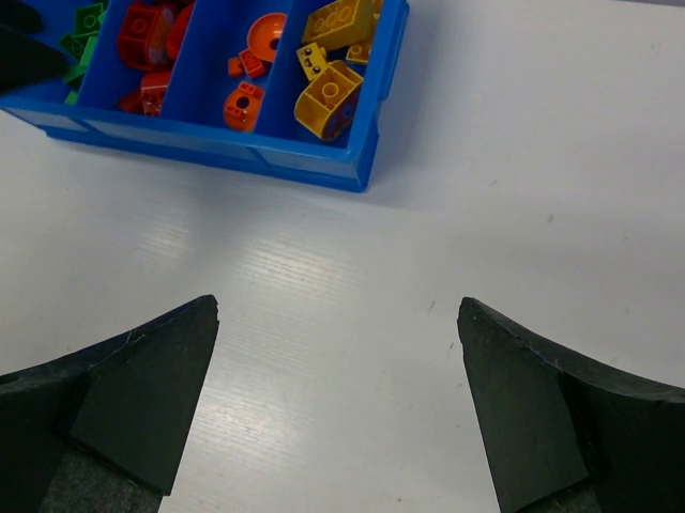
1. Sweeping sideways from the photo's centre, which direction gets you to the edge without ever passing the blue tray located at (188, 133), left or right?
right
2. Suppose the gripper grabbed at its current spot and missed the small orange lego located at (253, 66); from the camera's view, was the miss to the right or left of the small orange lego located at (253, 66)?
right
